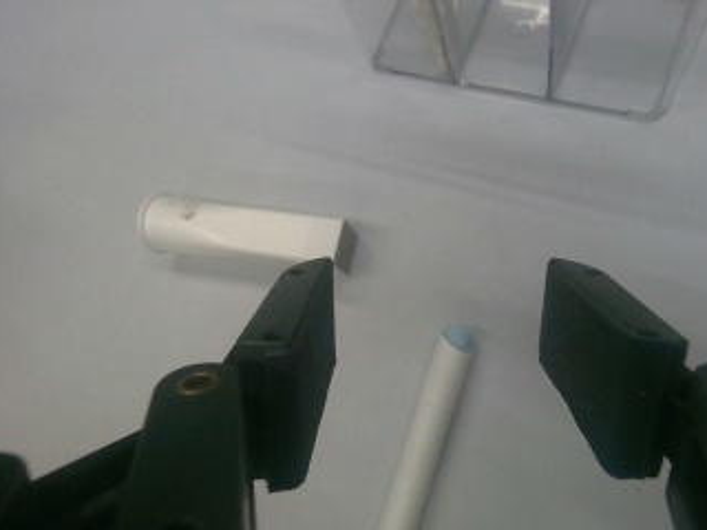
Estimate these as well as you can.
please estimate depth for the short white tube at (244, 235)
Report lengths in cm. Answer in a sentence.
The distance from the camera to the short white tube at (244, 235) is 18.8 centimeters.
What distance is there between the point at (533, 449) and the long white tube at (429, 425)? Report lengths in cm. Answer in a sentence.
The vector from the point at (533, 449) to the long white tube at (429, 425) has a length of 3.5 centimeters.
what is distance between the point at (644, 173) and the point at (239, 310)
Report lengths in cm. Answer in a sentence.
The point at (644, 173) and the point at (239, 310) sit about 16.6 centimeters from each other.
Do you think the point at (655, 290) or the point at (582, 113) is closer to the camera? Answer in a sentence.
Of the point at (655, 290) and the point at (582, 113), the one in front from the camera's view is the point at (655, 290).
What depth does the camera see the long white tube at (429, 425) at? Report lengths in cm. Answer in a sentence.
The long white tube at (429, 425) has a depth from the camera of 16.2 centimeters.
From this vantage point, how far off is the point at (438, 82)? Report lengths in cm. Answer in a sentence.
In this image, the depth of the point at (438, 82) is roughly 20.6 centimeters.
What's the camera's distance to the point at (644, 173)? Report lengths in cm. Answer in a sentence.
The point at (644, 173) lies at roughly 16.7 centimeters from the camera.
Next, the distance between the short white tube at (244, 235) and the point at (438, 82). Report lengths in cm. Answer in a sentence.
The actual distance between the short white tube at (244, 235) and the point at (438, 82) is close to 10.5 centimeters.
